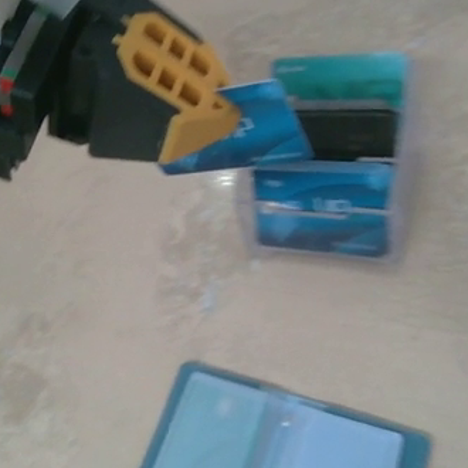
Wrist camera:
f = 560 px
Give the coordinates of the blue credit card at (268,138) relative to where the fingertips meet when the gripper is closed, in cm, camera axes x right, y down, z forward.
(2.1, -8.1, 17.0)
